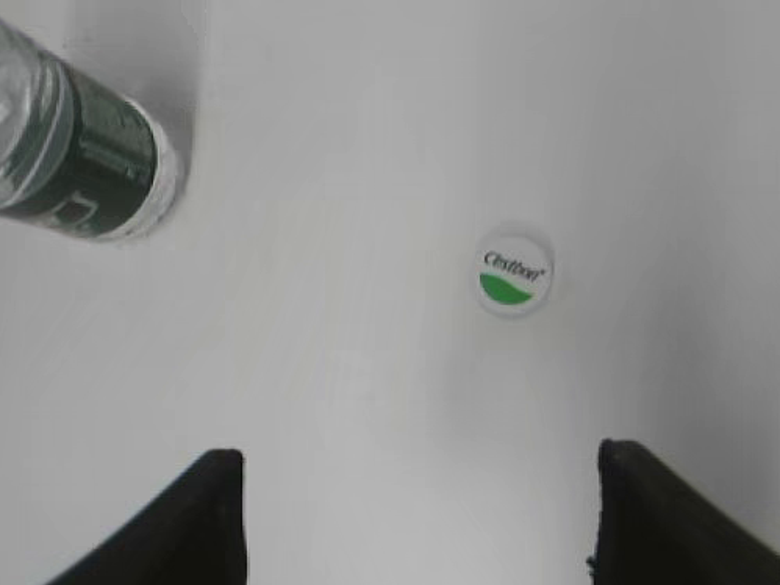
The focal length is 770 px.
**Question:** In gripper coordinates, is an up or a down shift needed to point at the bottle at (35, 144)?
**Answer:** Up.

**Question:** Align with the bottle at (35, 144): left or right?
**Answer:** left

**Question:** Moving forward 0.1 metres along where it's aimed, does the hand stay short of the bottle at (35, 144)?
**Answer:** Yes.

